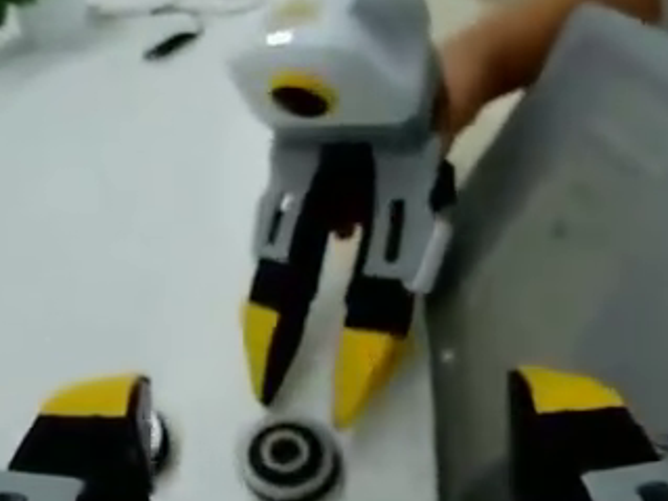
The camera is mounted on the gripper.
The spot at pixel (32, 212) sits 29.8 cm from the camera.
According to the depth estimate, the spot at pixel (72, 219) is 29.7 cm from the camera.
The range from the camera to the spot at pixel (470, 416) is 22.3 cm.
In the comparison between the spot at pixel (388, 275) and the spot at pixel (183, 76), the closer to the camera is the spot at pixel (388, 275).
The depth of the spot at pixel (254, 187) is 33.9 cm.
